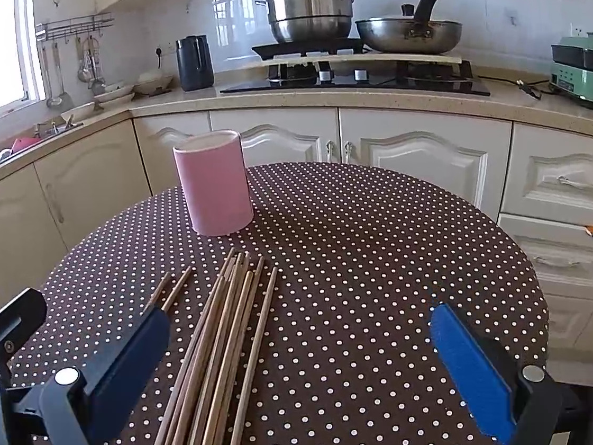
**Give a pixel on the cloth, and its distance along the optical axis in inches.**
[378, 259], 13 inches

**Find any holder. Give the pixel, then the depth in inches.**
[214, 185], 14 inches

